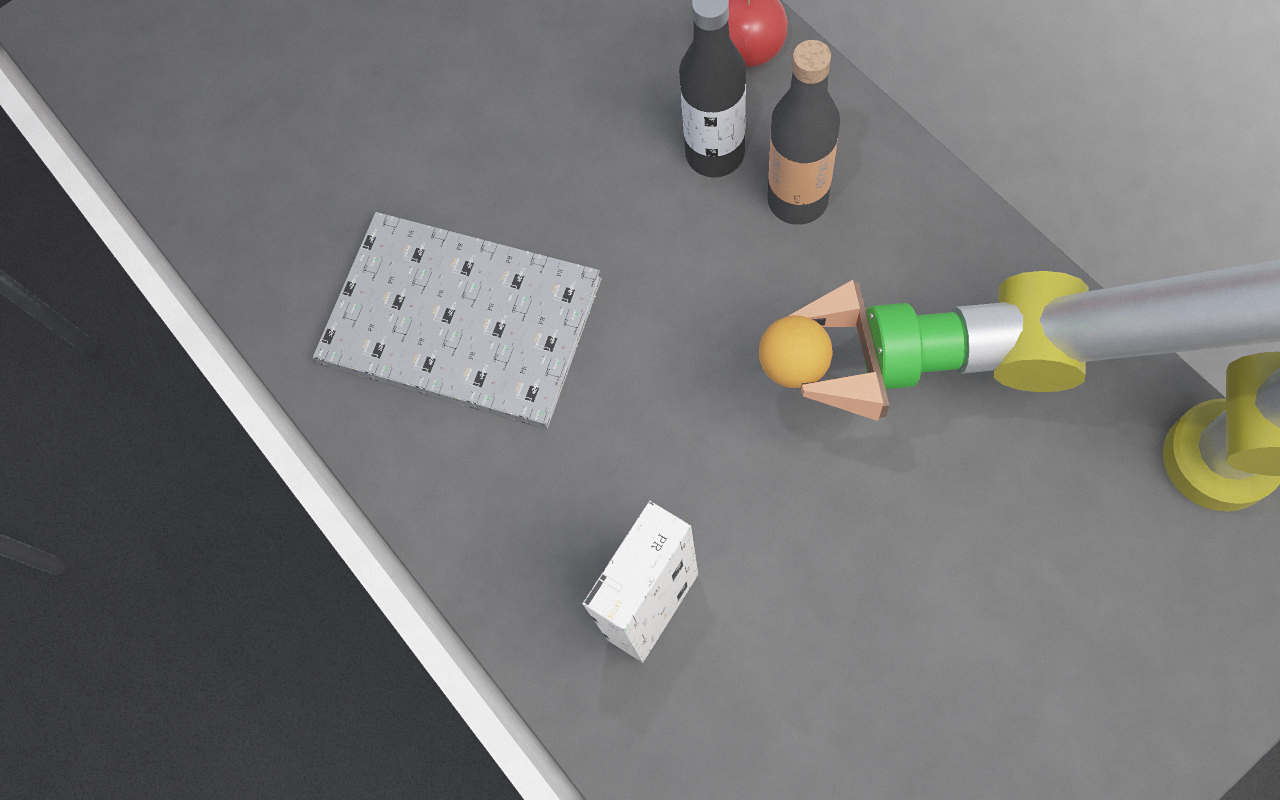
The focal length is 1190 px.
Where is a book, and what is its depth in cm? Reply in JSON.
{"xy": [459, 319], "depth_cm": 113.9}
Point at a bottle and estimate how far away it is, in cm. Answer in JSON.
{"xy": [803, 139], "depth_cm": 102.7}
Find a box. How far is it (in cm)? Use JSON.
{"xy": [644, 581], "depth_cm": 87.1}
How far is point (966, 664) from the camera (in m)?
1.014
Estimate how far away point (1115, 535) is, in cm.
104.1
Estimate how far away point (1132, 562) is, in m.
1.032
